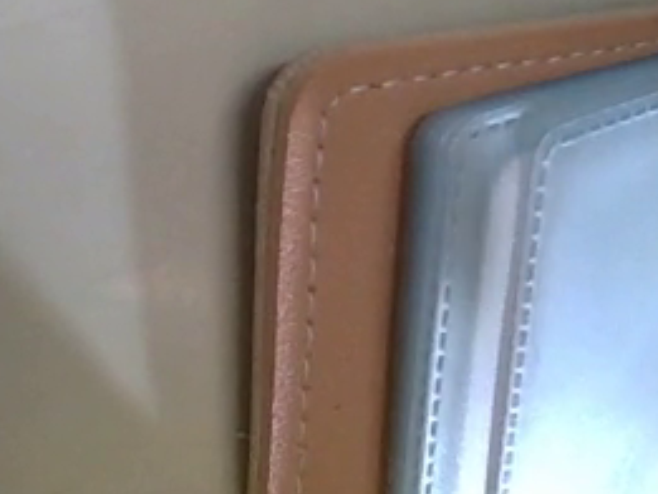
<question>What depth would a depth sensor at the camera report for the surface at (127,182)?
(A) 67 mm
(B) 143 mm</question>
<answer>A</answer>
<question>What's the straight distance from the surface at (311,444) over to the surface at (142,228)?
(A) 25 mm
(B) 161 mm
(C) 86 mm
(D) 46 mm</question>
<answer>A</answer>
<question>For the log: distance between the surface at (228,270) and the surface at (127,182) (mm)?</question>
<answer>12 mm.</answer>
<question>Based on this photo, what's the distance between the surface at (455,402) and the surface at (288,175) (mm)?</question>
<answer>27 mm.</answer>
